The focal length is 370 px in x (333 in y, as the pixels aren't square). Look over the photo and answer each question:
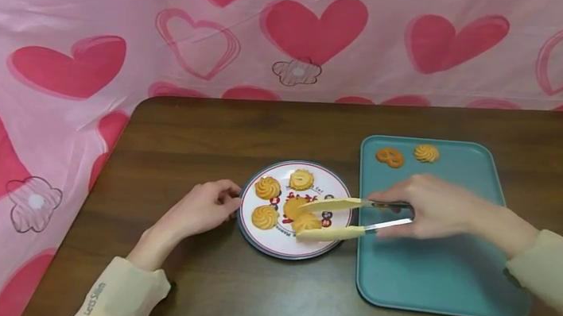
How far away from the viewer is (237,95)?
0.743m

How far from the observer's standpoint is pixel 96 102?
25.26 inches

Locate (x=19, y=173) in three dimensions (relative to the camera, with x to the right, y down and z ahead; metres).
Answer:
(-0.339, 0.021, 0.499)

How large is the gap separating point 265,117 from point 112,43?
0.989 ft

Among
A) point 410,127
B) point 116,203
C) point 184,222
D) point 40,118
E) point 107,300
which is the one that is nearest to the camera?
point 107,300

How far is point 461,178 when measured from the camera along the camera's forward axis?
591 millimetres

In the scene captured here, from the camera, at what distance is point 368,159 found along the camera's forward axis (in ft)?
2.079

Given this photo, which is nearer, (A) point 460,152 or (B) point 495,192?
(B) point 495,192

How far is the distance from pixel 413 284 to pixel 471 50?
1.329ft

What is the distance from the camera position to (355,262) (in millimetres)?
544

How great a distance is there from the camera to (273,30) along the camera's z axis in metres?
0.550

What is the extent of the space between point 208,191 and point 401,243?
286mm

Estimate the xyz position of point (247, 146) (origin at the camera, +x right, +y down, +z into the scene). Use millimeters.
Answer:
(-61, -23, 668)

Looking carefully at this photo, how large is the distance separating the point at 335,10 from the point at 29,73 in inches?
17.66

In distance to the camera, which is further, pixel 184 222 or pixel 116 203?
pixel 116 203

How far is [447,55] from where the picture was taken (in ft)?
1.898

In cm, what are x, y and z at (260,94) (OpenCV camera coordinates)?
(-4.4, -14.3, 73.7)

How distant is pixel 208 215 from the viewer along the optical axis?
0.511 metres

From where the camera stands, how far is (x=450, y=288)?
0.502 m

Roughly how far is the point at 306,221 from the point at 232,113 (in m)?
0.311

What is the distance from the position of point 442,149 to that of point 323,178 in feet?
0.722

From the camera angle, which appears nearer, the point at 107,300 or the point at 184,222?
the point at 107,300

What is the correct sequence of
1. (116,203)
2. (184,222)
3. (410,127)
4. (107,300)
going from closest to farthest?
(107,300) < (184,222) < (116,203) < (410,127)
